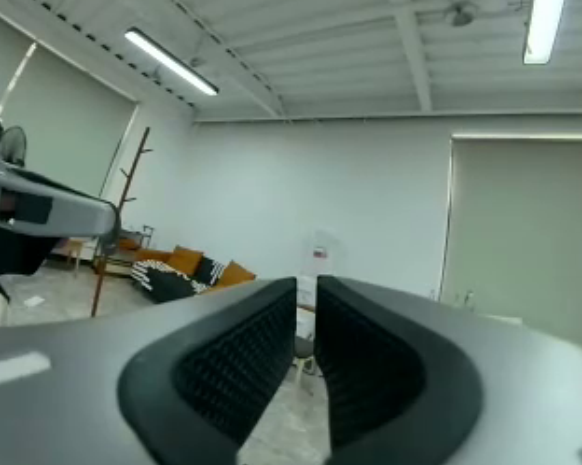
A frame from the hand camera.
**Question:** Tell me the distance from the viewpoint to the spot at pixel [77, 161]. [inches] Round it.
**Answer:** 129 inches.

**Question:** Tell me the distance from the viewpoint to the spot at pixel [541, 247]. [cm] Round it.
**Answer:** 205 centimetres.

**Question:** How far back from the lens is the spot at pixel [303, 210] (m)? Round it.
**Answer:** 3.18 metres.

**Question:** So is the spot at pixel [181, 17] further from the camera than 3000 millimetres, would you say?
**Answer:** No.

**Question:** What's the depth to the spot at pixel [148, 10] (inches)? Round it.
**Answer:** 69 inches.

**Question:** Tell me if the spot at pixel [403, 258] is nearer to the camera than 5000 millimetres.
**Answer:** Yes.

